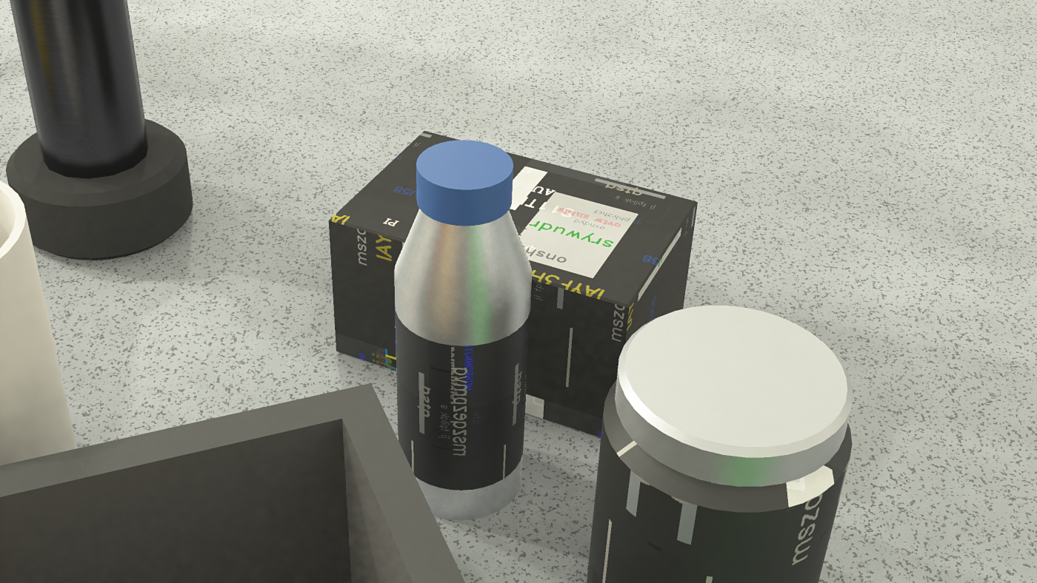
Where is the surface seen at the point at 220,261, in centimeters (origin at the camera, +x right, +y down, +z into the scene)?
(-13.4, -1.3, 58.9)

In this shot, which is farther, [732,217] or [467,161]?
[732,217]

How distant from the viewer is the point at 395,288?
1.400 ft

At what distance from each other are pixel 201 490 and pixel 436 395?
3.29 inches

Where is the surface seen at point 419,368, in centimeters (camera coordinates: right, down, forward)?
(-3.2, 2.5, 43.1)

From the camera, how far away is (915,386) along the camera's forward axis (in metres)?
0.536

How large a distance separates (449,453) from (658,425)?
0.346 ft

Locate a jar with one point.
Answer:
(720, 452)

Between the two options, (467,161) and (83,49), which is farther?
(83,49)

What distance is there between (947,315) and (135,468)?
0.360 metres

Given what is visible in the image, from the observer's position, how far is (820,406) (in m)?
0.371

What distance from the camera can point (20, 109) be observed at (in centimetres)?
69.4

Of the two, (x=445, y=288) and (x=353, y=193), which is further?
(x=353, y=193)

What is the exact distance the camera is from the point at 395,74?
742mm

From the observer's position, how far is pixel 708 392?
1.228 ft

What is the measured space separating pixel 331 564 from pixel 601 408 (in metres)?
0.121

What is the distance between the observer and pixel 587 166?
2.190 feet

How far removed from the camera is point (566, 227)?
502mm
